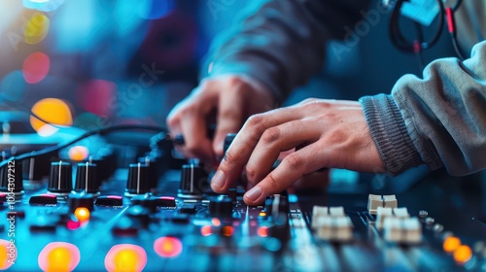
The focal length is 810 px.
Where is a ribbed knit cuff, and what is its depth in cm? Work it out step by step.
Location: (390, 133)
Edge pixels: (372, 96), (405, 169)
Apparent span = √((405 − 372)² + (169 − 96)²) = 80 px
Physical span ≈ 8.0 cm
Depth = focal length × physical span ÷ apparent span = 810 × 8.0 ÷ 80 = 81.0 cm
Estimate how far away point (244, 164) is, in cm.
87.9
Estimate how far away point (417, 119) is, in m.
0.794
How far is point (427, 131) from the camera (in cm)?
79.1
